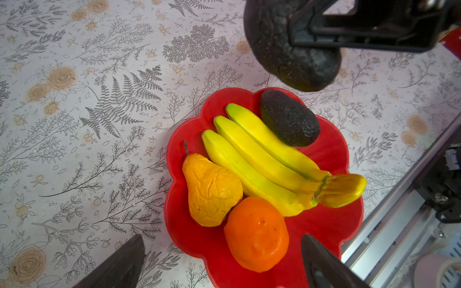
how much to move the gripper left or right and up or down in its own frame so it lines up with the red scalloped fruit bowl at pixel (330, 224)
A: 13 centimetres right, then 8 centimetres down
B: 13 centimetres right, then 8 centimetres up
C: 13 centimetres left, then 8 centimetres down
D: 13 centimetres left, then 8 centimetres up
A
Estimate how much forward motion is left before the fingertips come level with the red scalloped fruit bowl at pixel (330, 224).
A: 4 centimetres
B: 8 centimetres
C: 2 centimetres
B
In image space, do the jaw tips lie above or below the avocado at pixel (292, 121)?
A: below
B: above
A
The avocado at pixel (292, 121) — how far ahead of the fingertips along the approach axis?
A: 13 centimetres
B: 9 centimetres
A
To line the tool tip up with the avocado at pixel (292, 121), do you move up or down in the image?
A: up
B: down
A
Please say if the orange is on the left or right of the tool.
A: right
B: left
A
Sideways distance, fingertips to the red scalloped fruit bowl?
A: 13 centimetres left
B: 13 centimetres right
B
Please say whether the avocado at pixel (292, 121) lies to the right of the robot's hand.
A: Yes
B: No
A
